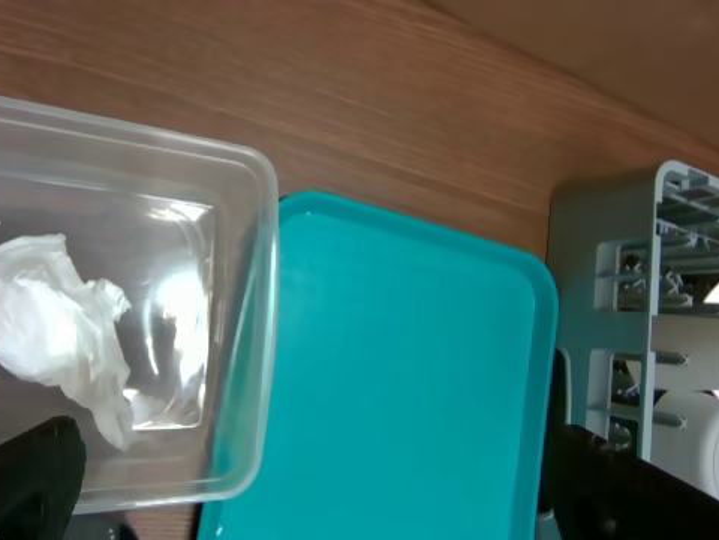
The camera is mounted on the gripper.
When you look at this picture and think about how far things are from the camera, which would you say is nearer, pixel <92, 435> or the teal tray located at <406, 390>? Answer: pixel <92, 435>
What's the camera depth reading for pixel <531, 384> (centimetres)? Answer: 47.5 cm
need distance the teal tray located at <406, 390> to pixel <531, 384>
Give it in centimetres. Answer: 13.7 cm
Let me know the depth of pixel <96, 129>. Give it in centimetres. Answer: 22.7 cm
